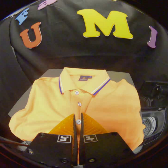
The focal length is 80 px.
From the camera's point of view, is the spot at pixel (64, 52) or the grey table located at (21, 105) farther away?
The spot at pixel (64, 52).
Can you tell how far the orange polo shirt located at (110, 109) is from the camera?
15.4 cm.
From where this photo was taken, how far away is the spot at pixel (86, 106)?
16.9 cm.
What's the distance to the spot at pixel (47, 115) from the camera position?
15.1 cm.
